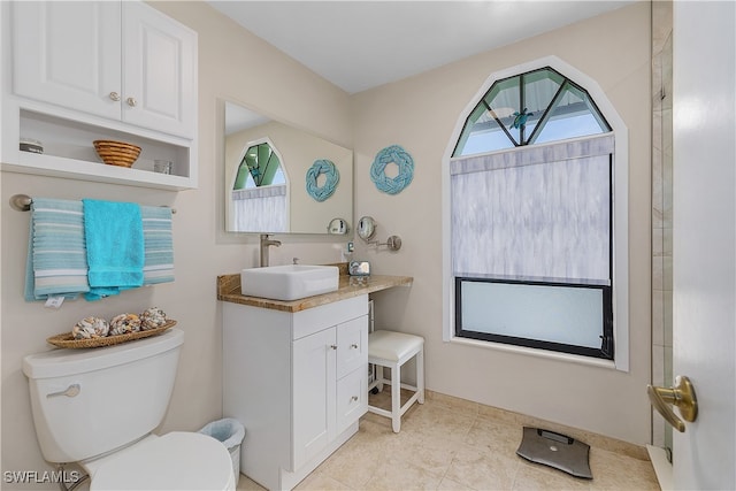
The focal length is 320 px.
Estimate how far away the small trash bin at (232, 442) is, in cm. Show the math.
Endpoints: (198, 430), (238, 483)
Actual size ≈ 35.6 cm
Size in the image = √((238 - 198)² + (483 - 430)²) = 66 px
Distance = focal length · actual size / size in the image = 320 · 35.6 / 66 = 172.6 cm
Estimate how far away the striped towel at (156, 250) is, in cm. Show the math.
Endpoints: (155, 206), (158, 284)
Actual size ≈ 36.0 cm
Size in the image = √((158 - 155)² + (284 - 206)²) = 78 px
Distance = focal length · actual size / size in the image = 320 · 36.0 / 78 = 147.7 cm
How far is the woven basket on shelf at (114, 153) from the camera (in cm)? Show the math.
Endpoints: (93, 145), (141, 152)
Actual size ≈ 20.0 cm
Size in the image = √((141 - 93)² + (152 - 145)²) = 49 px
Distance = focal length · actual size / size in the image = 320 · 20.0 / 49 = 130.6 cm
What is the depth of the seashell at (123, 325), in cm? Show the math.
Endpoints: (109, 326), (140, 322)
Actual size ≈ 13.1 cm
Size in the image = √((140 - 109)² + (326 - 322)²) = 31 px
Distance = focal length · actual size / size in the image = 320 · 13.1 / 31 = 135.2 cm
